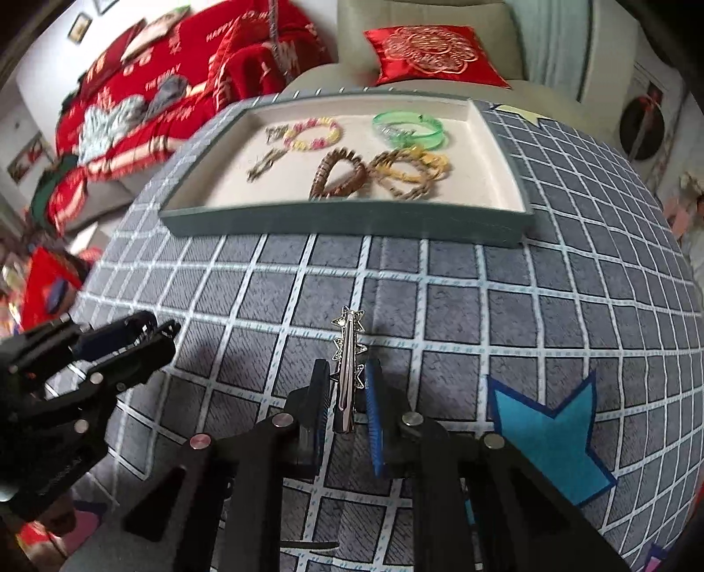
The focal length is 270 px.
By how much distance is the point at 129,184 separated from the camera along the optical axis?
96.7 centimetres

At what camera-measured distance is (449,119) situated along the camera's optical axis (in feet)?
0.833

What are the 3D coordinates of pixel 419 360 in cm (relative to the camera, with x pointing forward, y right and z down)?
(13.9, 4.0, 3.2)

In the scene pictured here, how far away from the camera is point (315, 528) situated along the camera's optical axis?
0.335 feet

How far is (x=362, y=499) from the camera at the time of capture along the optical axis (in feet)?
0.356

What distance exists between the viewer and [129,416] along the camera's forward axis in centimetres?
14.1

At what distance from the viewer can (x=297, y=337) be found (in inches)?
6.10

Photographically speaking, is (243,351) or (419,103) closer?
(243,351)

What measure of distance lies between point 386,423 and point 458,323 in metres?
0.088

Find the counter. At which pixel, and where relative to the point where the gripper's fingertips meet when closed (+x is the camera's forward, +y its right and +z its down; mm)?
(484,282), offset (25, 87, -48)

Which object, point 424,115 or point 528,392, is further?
point 424,115

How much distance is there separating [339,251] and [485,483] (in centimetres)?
15.6

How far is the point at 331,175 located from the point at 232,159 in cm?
13.6

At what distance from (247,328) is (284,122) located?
0.926ft

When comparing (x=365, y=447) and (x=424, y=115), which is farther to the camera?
(x=424, y=115)

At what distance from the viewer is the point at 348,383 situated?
123 millimetres

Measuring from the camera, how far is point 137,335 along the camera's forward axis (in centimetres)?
12.6

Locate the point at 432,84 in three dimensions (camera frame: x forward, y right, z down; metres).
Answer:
(0.530, 0.237, -0.583)
